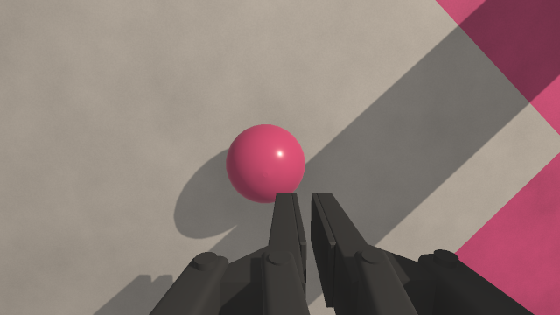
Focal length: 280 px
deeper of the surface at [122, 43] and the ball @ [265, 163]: The surface at [122, 43].
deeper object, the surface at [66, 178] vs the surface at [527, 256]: The surface at [527, 256].
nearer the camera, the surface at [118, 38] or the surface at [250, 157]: The surface at [250, 157].
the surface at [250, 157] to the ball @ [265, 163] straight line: 0.3 inches.
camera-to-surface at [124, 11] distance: 6.1 inches.
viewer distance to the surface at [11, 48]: 6.1 inches.
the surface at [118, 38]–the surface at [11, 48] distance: 2.3 inches.
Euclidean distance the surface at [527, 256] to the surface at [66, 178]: 12.3 inches.
